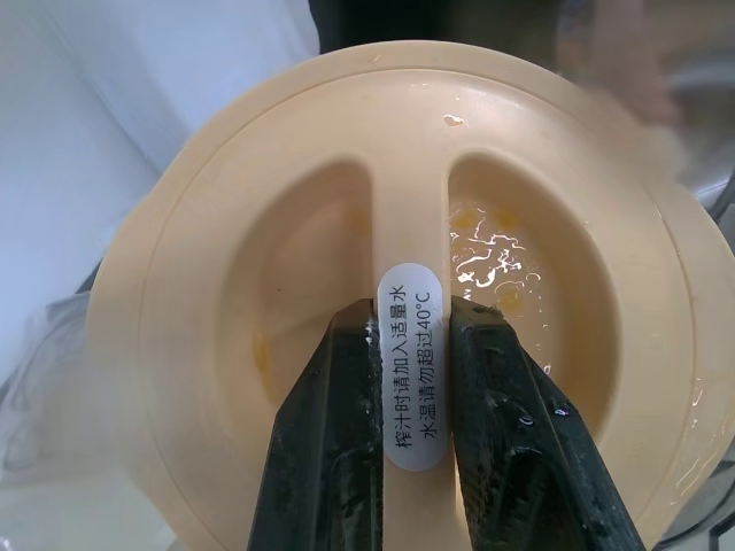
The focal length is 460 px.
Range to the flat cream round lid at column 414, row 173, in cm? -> about 9.6 cm
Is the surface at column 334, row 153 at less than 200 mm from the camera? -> yep
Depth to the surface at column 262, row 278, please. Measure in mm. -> about 107 mm
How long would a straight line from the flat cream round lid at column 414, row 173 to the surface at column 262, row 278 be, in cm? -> about 4.2 cm
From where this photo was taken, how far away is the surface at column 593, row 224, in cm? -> about 10.3 cm
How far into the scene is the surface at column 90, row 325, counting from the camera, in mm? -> about 100 mm
